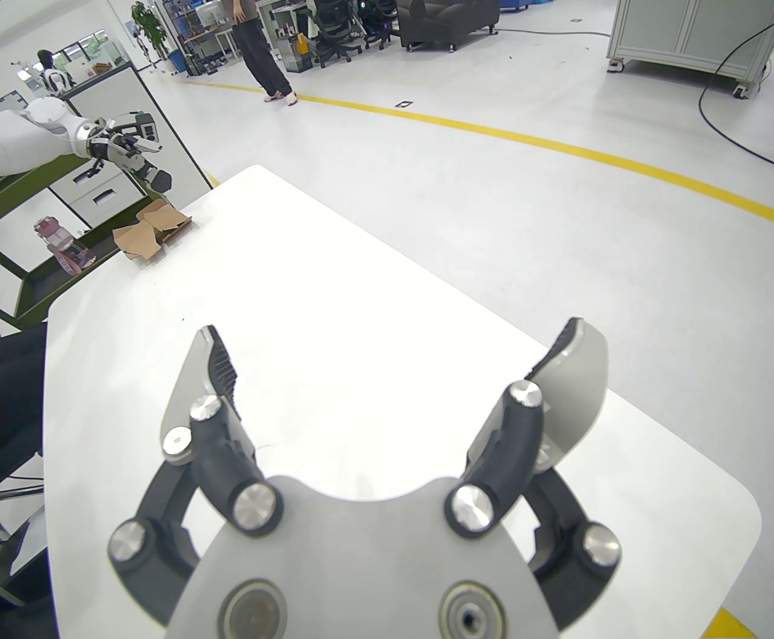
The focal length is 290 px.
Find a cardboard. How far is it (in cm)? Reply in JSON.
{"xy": [159, 222], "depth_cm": 59.8}
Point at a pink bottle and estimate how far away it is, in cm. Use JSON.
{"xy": [84, 258], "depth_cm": 95.1}
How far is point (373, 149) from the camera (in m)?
1.94
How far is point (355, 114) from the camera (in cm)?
237.6
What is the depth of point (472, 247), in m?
1.26
